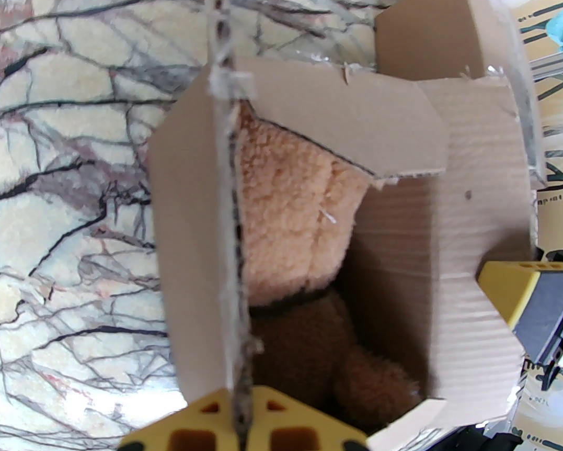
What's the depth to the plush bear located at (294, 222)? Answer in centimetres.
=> 18.0 cm.
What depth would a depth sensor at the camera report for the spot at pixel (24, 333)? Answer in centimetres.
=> 22.5 cm.
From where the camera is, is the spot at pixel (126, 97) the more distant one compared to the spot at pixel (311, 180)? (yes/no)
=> Yes.
